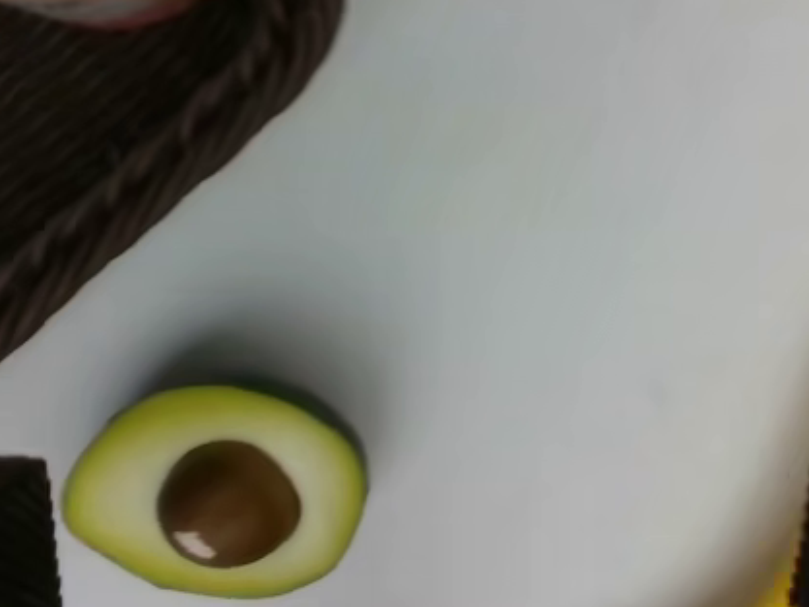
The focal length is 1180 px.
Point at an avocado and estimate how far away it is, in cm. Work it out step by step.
Location: (220, 491)
Opposite edges: (66, 492), (365, 492)
Apparent span = 365 - 66 = 299 px
True span: about 8.3 cm
Distance from the camera = focal length * true span / apparent span = 1180 * 8.3 / 299 = 32.8 cm
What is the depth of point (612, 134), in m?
0.325
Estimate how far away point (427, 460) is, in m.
0.339
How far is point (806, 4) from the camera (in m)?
0.316
